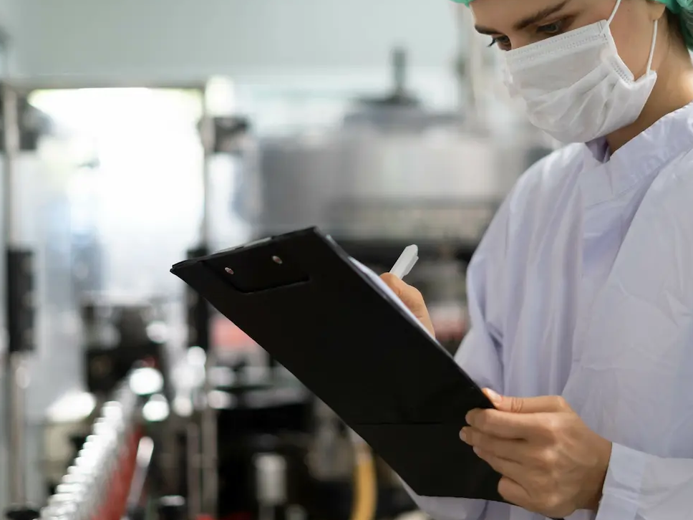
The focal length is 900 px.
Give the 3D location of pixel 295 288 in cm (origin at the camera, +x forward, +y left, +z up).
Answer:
(74, 4, -2)

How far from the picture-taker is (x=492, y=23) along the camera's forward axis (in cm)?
94

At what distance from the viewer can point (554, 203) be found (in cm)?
106

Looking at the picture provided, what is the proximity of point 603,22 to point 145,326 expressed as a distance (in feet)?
5.56

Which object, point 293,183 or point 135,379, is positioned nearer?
point 135,379

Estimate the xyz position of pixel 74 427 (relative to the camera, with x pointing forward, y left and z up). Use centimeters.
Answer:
(226, 68, -42)

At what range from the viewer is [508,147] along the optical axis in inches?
118

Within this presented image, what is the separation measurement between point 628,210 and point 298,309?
1.26 ft

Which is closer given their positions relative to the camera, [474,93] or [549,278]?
[549,278]

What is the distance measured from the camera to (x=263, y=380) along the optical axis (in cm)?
322

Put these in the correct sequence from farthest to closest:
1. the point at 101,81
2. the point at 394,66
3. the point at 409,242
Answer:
1. the point at 394,66
2. the point at 409,242
3. the point at 101,81

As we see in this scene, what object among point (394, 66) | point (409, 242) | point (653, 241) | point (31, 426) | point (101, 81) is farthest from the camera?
point (394, 66)

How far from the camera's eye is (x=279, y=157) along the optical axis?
310cm

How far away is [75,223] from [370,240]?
3.56 ft

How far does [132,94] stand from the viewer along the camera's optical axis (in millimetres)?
2297

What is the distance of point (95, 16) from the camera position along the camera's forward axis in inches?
172

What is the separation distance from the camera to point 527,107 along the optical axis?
974 millimetres

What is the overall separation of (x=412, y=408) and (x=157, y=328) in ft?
5.65

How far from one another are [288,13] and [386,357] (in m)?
3.96

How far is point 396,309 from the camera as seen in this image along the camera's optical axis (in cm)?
71

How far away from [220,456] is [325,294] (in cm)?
204

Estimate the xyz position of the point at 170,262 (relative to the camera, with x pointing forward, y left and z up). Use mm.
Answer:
(3707, 727, -10)

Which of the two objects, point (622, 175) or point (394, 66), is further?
point (394, 66)
